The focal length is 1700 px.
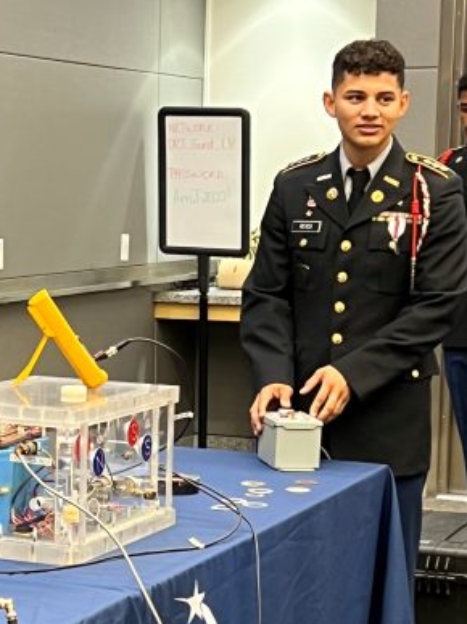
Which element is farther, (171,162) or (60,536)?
(171,162)

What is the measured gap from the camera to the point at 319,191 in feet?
12.4

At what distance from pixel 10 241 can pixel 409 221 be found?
2.53 meters

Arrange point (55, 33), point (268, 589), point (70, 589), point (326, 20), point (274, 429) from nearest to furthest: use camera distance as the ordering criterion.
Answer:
point (70, 589), point (268, 589), point (274, 429), point (55, 33), point (326, 20)

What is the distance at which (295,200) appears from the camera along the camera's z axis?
3.82 meters

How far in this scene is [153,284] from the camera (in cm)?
719

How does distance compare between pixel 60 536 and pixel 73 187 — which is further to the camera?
pixel 73 187

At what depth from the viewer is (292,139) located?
25.3ft

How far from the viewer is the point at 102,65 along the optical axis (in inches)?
261

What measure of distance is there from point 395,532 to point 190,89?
4.23m

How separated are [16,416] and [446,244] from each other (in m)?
1.43

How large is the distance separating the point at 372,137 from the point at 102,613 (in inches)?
64.3

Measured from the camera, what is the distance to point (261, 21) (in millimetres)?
7704

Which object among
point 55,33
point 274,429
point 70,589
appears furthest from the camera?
point 55,33

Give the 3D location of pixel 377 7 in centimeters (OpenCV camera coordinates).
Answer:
(56, -119, 689)

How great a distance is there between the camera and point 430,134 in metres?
6.88

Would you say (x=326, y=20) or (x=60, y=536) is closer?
(x=60, y=536)

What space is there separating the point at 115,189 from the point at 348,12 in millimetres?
1503

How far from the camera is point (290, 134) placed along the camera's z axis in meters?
7.70

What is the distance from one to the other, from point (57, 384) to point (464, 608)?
84.0 inches

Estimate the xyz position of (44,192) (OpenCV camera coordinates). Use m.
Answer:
(-0.69, -0.43, 6.19)

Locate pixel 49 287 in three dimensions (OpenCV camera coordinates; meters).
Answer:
(-0.68, -0.09, 6.28)

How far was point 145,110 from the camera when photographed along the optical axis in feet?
23.2
